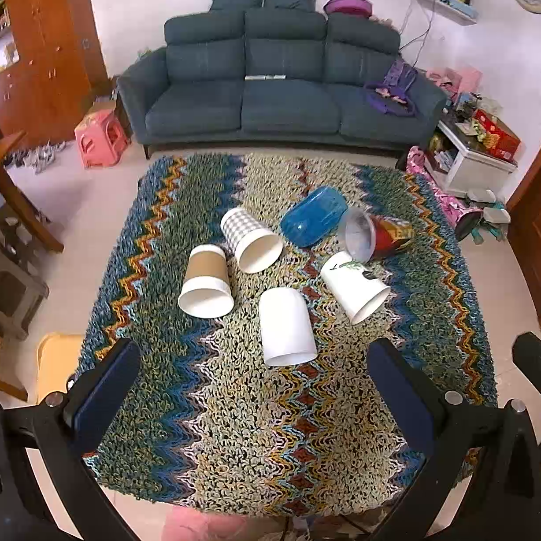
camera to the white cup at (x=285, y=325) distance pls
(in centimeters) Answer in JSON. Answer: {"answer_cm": 30.1}
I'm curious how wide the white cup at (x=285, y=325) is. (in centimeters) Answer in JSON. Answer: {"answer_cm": 5.9}
